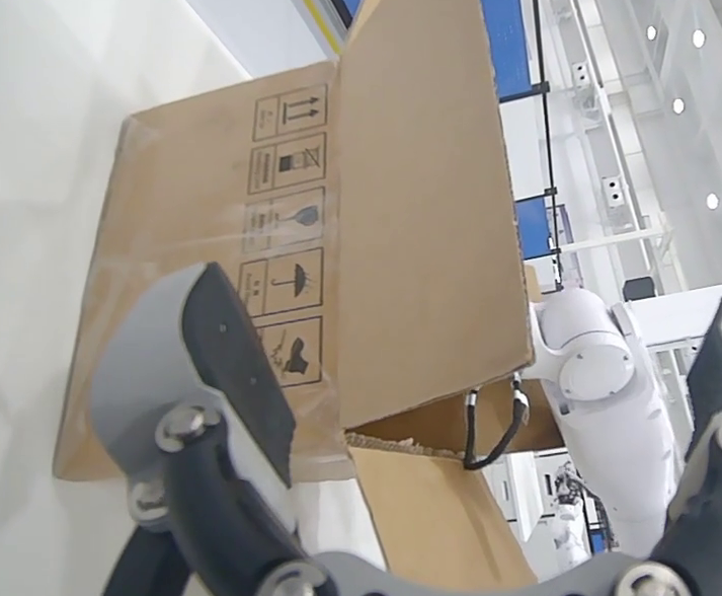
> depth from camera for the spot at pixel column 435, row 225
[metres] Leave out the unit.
0.201
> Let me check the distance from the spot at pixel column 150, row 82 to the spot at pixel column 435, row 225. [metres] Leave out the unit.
0.308
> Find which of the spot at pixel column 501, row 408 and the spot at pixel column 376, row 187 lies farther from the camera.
spot at pixel column 501, row 408
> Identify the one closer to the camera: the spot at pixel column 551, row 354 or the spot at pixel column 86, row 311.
spot at pixel column 86, row 311
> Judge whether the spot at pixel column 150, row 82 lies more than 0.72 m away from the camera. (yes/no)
no
